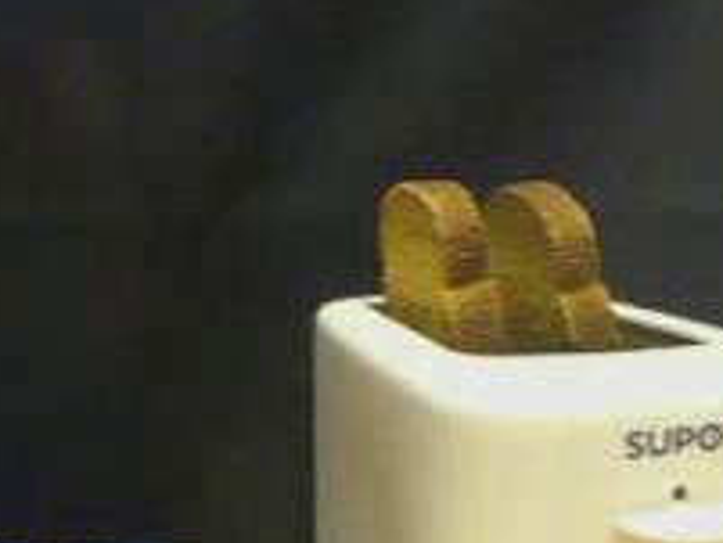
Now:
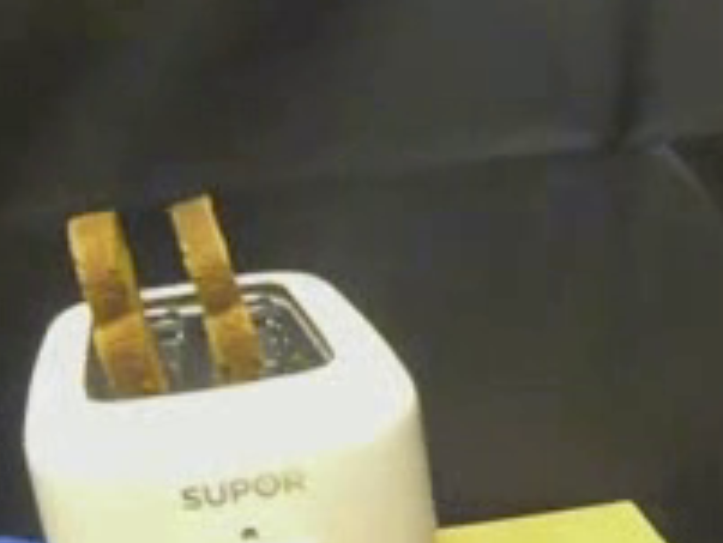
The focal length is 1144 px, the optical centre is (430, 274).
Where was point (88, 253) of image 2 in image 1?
[443, 211]
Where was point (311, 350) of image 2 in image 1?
[671, 337]
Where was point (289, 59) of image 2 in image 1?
[566, 80]
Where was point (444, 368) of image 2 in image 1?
hidden
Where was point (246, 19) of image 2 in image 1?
[529, 34]
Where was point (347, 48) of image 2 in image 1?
[621, 77]
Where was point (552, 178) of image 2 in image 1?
out of view
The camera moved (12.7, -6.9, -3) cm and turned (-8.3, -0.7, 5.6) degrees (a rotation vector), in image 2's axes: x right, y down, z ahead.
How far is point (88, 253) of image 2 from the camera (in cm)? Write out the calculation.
Same point in image 1: (443, 211)
Lens distortion: too large to triangulate
Depth ≈ 40.3 cm
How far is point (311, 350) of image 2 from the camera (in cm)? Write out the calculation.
Same point in image 1: (671, 337)
Lens distortion: too large to triangulate
Depth ≈ 41.7 cm
